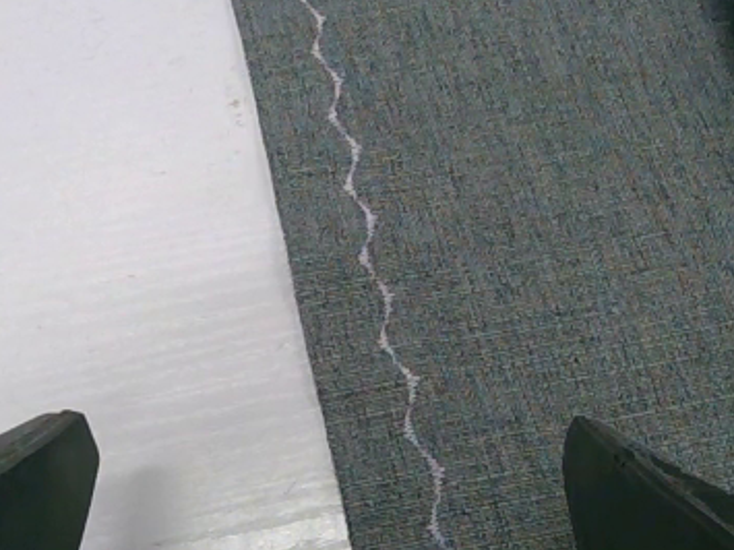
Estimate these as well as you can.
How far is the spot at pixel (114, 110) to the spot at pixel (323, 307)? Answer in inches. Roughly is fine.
3

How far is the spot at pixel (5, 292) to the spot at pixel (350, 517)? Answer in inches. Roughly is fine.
4

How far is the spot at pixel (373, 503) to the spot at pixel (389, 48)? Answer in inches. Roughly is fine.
5

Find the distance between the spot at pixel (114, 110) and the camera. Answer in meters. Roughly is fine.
0.22

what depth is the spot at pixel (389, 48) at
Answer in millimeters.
227

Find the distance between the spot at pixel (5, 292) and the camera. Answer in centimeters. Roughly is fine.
19

